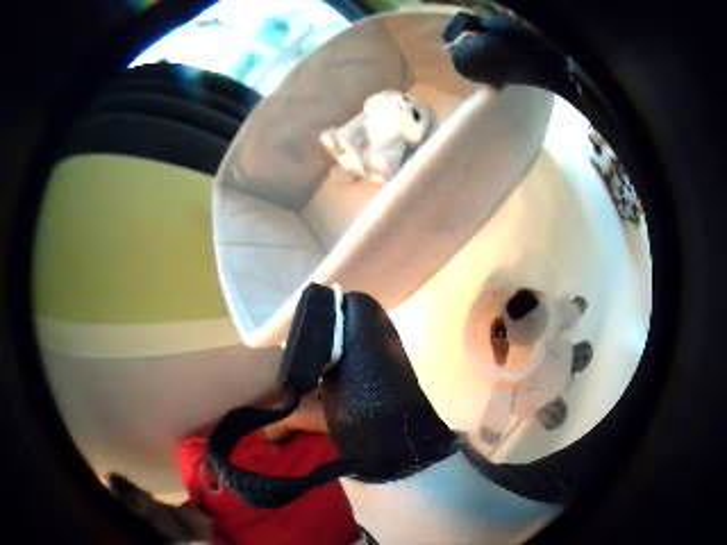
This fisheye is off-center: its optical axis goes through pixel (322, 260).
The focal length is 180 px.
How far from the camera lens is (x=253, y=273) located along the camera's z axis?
15.5 centimetres

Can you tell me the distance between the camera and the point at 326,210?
0.27m

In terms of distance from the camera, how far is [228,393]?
344 mm

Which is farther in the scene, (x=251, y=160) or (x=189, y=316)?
(x=189, y=316)

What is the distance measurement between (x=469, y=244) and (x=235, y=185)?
0.32m

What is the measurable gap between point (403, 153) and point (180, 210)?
16.54 inches

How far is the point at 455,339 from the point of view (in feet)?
0.53

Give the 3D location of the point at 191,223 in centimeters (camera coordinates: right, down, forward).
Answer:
(-28.9, -8.3, 32.7)

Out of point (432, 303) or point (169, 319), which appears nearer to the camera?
point (432, 303)

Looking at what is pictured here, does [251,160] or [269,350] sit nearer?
[251,160]

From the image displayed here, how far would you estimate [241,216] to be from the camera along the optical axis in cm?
20.3

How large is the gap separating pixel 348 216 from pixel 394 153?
105 mm

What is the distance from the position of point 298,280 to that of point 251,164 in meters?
0.18

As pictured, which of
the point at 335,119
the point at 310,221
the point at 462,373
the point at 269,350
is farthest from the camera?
the point at 269,350

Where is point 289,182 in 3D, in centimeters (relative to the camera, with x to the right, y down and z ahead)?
(-5.2, -12.3, 26.0)

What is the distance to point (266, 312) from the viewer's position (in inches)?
5.23

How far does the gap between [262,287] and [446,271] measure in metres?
0.20

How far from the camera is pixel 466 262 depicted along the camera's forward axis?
0.17m

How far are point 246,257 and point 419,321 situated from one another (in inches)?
8.20

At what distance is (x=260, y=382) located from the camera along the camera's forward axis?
409mm

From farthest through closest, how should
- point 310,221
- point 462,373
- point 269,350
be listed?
point 269,350 → point 310,221 → point 462,373

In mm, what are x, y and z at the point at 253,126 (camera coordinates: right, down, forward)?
(-89, -174, 180)

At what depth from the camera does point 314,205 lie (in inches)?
11.37
